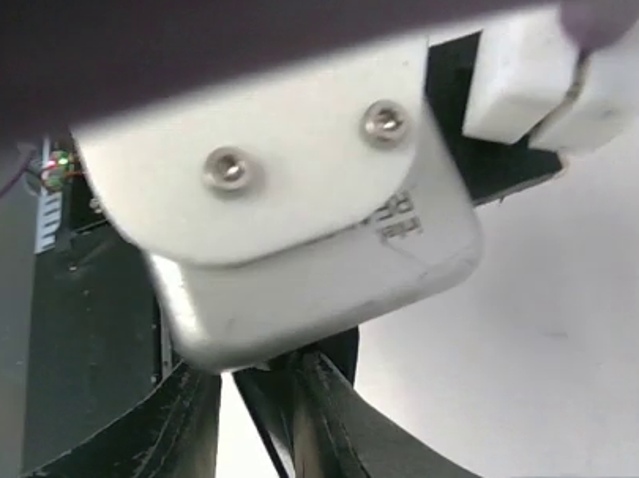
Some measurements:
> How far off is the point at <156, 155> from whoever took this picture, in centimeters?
7.3 cm
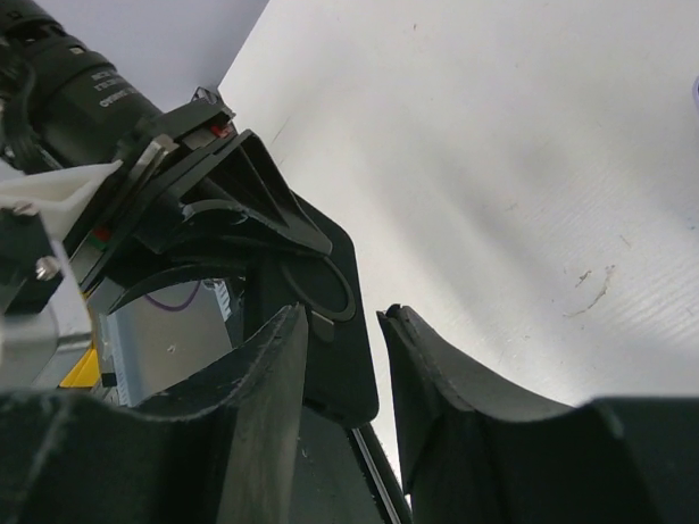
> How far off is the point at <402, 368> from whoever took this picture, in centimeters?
11.7 cm
